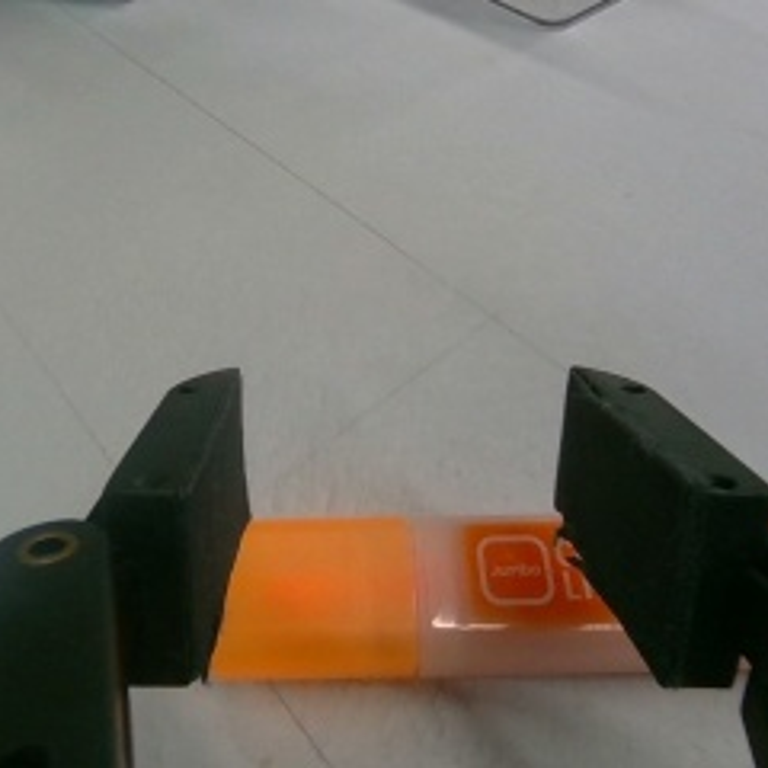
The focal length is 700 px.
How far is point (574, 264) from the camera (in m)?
0.181
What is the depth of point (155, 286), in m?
0.190
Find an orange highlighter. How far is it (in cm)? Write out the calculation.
Location: (372, 600)
Edges: (425, 519), (427, 676)
Size in pixels = √((427 - 425)² + (676 - 519)²) = 157 px
True size ≈ 2.6 cm
Depth = focal length · true size / size in pixels = 700 · 2.6 / 157 = 11.6 cm
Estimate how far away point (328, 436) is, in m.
0.156
